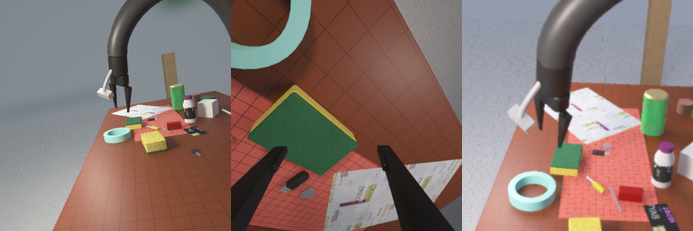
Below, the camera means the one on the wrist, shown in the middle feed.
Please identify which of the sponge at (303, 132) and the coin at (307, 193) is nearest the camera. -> The sponge is the nearer one.
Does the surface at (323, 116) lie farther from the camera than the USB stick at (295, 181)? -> No.
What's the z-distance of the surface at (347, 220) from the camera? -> Somewhere near 33.7 cm.
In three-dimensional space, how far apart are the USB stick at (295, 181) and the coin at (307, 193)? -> Best guess: 4.7 cm.
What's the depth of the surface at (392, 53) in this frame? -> About 16.7 cm.
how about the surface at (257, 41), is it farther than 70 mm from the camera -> Yes.
